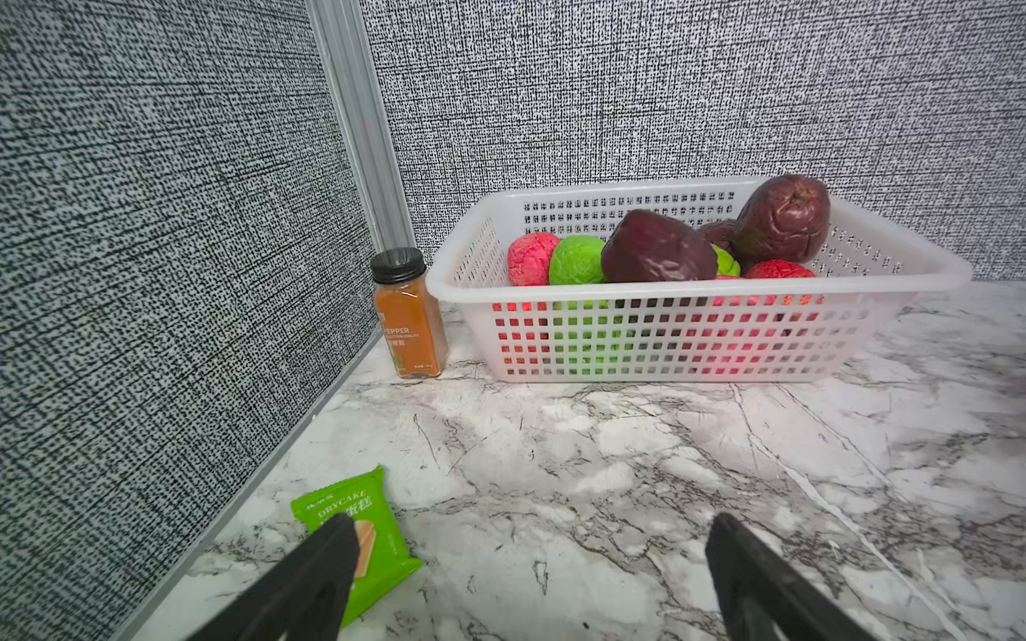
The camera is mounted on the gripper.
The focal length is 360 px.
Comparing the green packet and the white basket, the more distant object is the white basket.
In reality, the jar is 0.048 m wide.
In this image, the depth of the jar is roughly 0.291 m.
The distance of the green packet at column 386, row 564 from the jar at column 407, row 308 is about 0.167 m.
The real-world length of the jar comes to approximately 0.108 m.
